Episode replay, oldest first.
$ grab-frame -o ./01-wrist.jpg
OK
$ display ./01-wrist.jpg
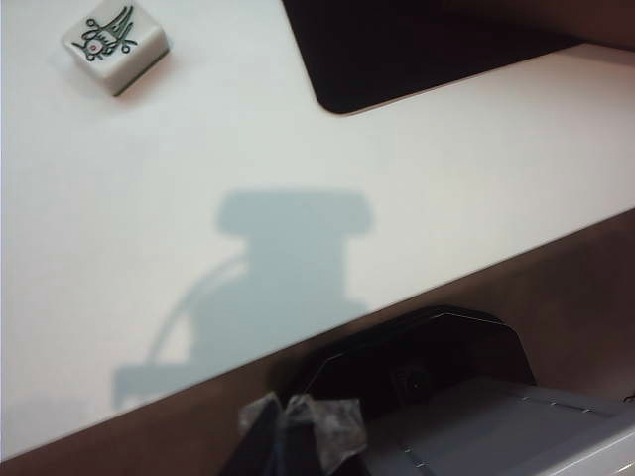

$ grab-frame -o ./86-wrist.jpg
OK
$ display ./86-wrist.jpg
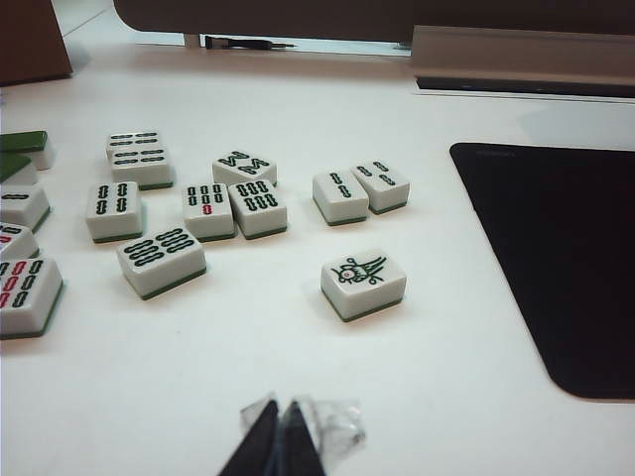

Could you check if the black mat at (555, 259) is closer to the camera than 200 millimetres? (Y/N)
N

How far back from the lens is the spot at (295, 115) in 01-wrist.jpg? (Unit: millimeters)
273 millimetres, roughly.

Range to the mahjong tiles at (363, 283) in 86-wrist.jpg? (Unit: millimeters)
It's about 263 millimetres away.

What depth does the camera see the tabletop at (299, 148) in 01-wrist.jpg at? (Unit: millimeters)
Roughly 271 millimetres.

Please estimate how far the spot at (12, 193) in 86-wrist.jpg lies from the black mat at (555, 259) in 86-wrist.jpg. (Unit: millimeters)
roughly 387 millimetres

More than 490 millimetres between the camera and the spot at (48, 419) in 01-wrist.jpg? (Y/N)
N

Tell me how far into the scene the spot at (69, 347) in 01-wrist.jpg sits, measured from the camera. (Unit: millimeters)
238 millimetres, roughly.

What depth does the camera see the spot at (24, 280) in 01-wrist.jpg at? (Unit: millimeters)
Estimated at 238 millimetres.

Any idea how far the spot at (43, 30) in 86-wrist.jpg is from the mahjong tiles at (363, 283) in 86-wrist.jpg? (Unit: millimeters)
My estimate is 507 millimetres.

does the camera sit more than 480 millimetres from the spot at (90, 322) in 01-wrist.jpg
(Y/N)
N

